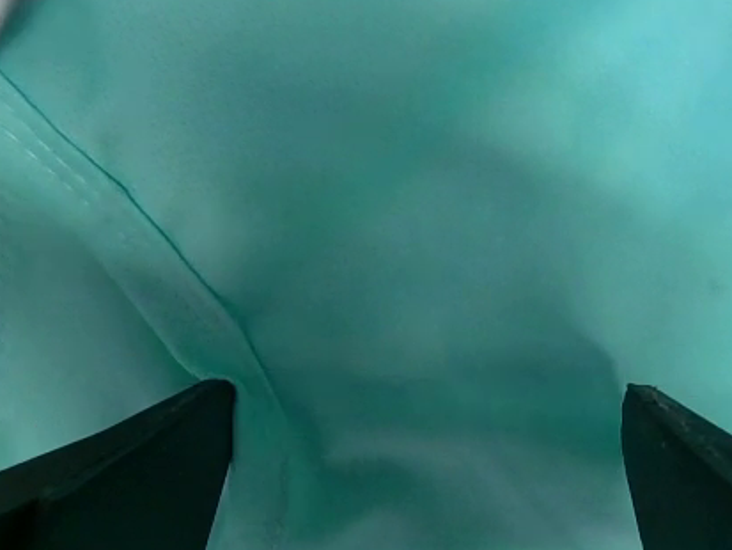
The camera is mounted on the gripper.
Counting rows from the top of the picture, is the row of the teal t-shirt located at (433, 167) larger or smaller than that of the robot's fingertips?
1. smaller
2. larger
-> 1. smaller
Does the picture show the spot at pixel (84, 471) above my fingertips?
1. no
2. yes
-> 1. no
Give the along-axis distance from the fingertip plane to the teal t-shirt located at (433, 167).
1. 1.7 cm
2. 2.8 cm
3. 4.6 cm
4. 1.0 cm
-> 2. 2.8 cm
